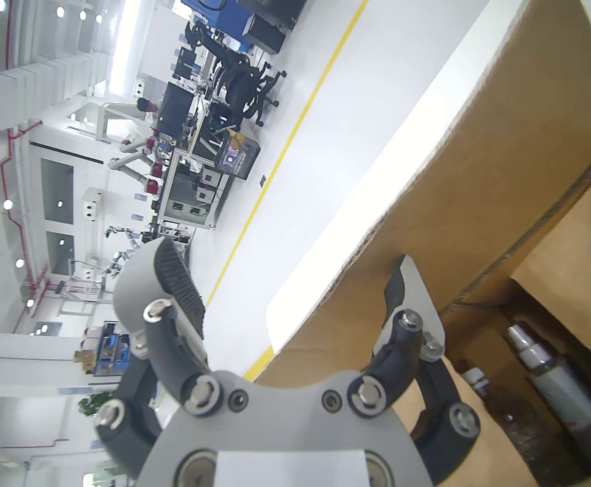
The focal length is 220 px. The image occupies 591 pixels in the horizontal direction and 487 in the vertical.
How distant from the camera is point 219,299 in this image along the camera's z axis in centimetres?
289.5

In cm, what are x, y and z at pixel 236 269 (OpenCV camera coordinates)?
(-60.1, 28.0, 258.4)

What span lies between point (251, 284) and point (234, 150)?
162.6 centimetres

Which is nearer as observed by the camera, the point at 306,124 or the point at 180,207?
the point at 306,124

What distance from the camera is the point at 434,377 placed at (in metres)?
0.073

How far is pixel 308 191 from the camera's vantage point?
1678 millimetres

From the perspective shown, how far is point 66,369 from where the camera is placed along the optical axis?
4283 millimetres

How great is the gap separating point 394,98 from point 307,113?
90.0 centimetres

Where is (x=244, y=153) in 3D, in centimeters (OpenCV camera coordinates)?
(-53.0, -112.0, 266.3)

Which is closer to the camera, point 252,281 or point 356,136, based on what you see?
point 356,136

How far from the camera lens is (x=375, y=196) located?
444 millimetres

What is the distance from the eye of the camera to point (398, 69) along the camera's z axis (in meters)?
1.181

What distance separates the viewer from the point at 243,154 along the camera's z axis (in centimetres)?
266.8

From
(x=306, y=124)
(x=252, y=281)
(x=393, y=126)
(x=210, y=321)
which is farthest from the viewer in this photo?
(x=210, y=321)

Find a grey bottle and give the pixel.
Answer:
(531,359)

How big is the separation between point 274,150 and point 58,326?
640.3 centimetres

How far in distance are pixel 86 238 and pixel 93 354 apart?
3072 mm

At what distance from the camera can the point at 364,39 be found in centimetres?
144.6
